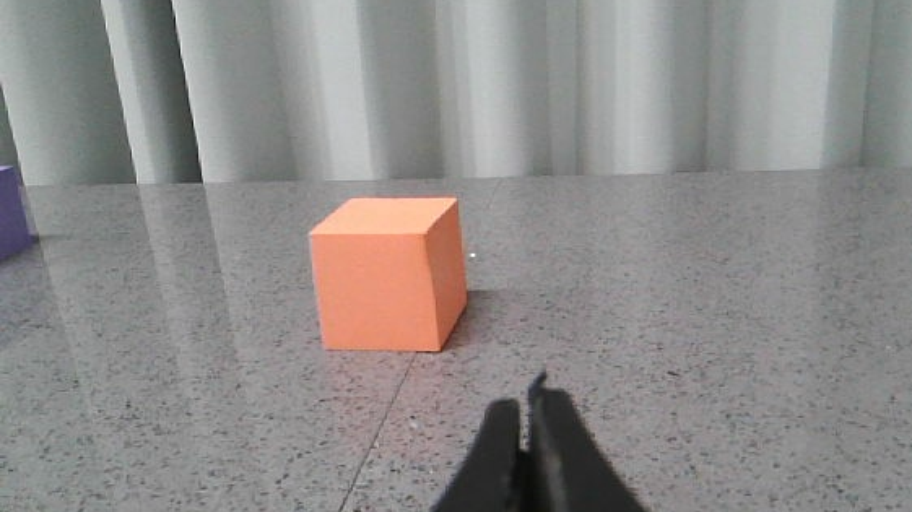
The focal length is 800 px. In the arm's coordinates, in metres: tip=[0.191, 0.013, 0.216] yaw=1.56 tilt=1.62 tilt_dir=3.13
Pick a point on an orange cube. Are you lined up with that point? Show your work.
Orange cube: pixel (387, 272)
Spot straight below the gripper: below the image
Offset right in the image ≈ -0.070 m
Offset up in the image ≈ 0.258 m
Image right, in the arm's axes = (cos(yaw), sin(yaw)) = (cos(1.56), sin(1.56)) = (0.011, 1.000)
Image up, in the arm's axes = (-sin(yaw), cos(yaw)) = (-1.000, 0.011)
Move = offset right * image right + offset up * image up = -0.070 * (0.011, 1.000) + 0.258 * (-1.000, 0.011) = (-0.259, -0.067) m
Goal = tip + move = (0.191, 0.013) + (-0.259, -0.067) = (-0.068, -0.054) m
Length of the move = sqrt((-0.259)^2 + (-0.067)^2) = 0.268 m
Lined up (within 0.02 m)? 0.268 >= 0.02, so no
